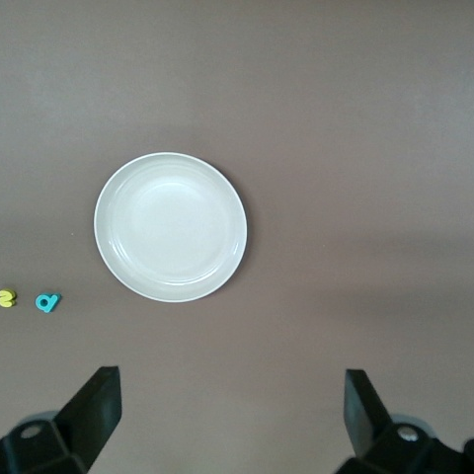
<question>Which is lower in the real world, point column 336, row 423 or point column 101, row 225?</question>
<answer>Point column 336, row 423</answer>
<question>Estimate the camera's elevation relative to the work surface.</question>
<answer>50.8 centimeters</answer>
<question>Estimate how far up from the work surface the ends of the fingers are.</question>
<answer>36.1 centimeters</answer>
